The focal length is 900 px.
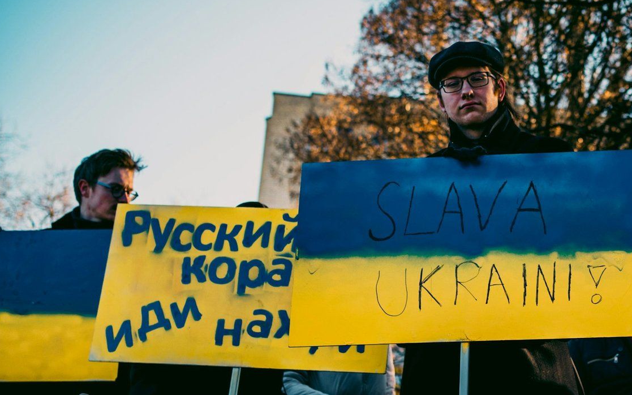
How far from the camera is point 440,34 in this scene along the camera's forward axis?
13798mm

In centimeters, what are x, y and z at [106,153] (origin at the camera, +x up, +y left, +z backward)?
(22, 105, -465)

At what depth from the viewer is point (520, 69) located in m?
10.0

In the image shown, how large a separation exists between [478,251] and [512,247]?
4.3 inches

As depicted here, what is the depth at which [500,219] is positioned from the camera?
2.93m

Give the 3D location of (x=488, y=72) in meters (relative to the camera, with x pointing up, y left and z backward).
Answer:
(0.44, -0.61, -3.16)

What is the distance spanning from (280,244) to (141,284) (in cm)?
64

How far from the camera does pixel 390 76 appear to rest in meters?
15.0

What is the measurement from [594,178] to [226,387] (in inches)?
78.8

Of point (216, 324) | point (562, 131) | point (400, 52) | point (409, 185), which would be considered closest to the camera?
point (409, 185)

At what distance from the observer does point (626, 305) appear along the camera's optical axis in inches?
105

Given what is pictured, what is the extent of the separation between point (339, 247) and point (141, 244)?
1.42 metres

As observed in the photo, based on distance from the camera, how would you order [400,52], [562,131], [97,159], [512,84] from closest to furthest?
[97,159] < [562,131] < [512,84] < [400,52]

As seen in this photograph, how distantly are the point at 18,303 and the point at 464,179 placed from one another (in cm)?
245

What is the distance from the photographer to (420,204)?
3.05 meters

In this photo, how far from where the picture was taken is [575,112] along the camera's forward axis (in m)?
9.89

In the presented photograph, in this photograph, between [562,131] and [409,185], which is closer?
[409,185]

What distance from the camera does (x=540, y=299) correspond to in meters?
2.75

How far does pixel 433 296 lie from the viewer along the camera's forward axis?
2.86 meters

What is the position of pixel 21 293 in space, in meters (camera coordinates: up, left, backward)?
(-0.46, 1.41, -4.45)

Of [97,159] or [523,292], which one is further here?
[97,159]

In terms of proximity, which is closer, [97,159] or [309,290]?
[309,290]

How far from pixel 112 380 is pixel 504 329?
7.19 ft
